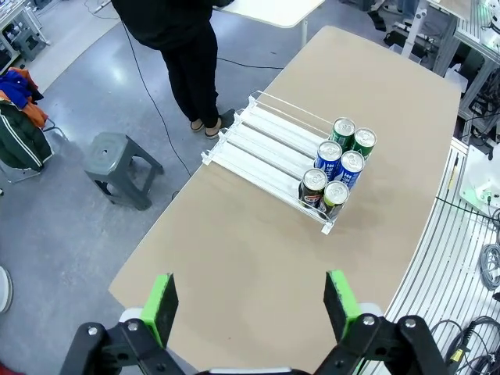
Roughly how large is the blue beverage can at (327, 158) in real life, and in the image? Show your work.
True size ≈ 7.0 cm
Opposite edges: (324, 171), (333, 140)
Size in pixels = √((333 − 324)² + (171 − 140)²) = 32 px
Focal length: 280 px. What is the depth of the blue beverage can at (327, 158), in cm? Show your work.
Distance = focal length × true size / size in pixels = 280 × 7.0 / 32 = 61.2 cm
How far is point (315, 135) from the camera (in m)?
0.753
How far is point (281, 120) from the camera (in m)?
0.780
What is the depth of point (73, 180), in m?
1.832
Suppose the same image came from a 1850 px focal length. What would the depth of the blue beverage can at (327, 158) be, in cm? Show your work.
Distance = focal length × true size / size in pixels = 1850 × 7.0 / 32 = 404.7 cm
